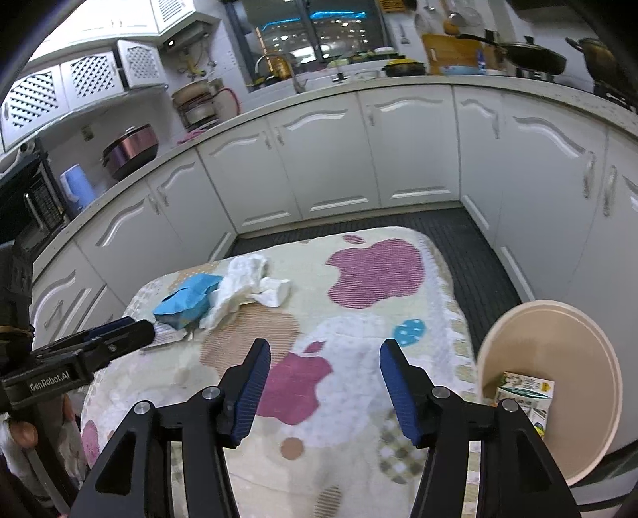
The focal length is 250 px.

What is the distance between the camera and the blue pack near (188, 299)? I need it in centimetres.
Approximately 26.4 centimeters
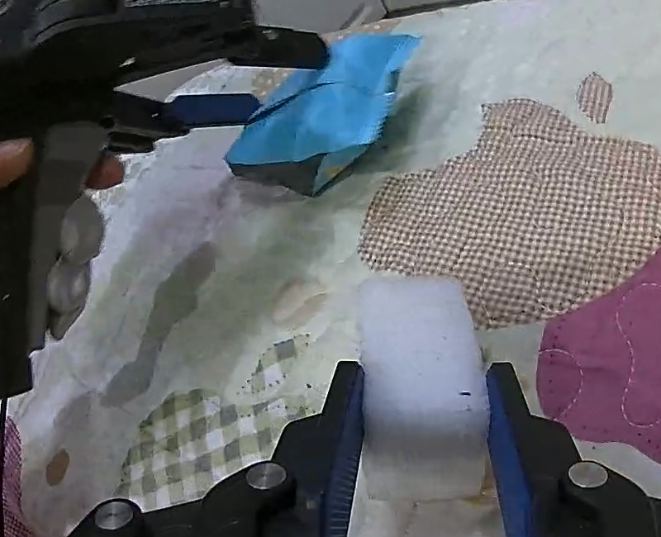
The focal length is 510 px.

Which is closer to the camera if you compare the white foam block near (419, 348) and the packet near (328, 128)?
The white foam block
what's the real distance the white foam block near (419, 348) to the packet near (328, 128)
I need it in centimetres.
Approximately 11.8 centimeters
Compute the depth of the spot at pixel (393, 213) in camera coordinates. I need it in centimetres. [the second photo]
Approximately 21.6 centimeters
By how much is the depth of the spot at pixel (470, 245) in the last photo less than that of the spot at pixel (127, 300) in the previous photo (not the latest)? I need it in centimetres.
52.4 centimeters
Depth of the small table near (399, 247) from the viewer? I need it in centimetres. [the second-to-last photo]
Approximately 31.3 centimeters
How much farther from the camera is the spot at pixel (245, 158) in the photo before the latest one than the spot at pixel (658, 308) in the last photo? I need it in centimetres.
101.5 centimeters
